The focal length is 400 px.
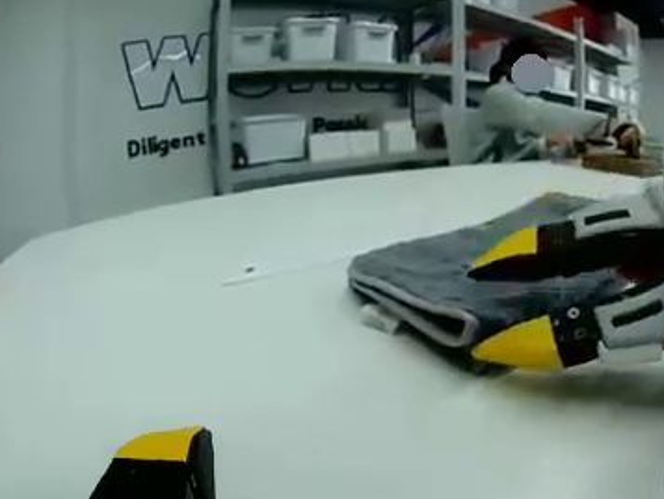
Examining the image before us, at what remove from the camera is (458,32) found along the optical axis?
7.225ft

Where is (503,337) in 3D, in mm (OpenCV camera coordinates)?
(82, 44, 176)

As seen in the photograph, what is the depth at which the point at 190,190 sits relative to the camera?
2.494 metres

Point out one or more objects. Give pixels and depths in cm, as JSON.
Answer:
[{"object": "white worktop", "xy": [302, 429], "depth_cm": 17.6}]

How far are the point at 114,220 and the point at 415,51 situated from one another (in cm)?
275.8

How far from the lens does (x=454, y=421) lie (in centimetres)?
16.5

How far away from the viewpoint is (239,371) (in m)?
0.228

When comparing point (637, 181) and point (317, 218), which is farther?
point (637, 181)

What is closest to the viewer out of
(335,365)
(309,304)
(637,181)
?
(335,365)

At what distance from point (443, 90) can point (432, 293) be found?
3130 millimetres

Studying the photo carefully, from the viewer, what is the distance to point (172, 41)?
7.119 ft

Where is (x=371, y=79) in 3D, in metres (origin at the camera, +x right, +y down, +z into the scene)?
(0.238, -1.275, 2.775)

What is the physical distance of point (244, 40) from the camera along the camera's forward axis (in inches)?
76.54

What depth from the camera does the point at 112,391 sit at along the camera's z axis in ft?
0.694

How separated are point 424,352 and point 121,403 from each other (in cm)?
19.0

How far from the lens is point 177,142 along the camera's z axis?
7.793 ft

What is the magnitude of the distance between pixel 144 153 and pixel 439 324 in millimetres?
2542

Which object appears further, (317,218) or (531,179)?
(531,179)
